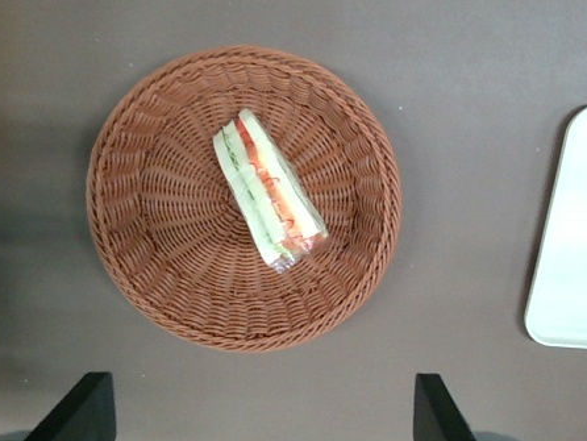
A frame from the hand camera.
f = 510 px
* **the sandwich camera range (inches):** 17.1
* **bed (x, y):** not in frame
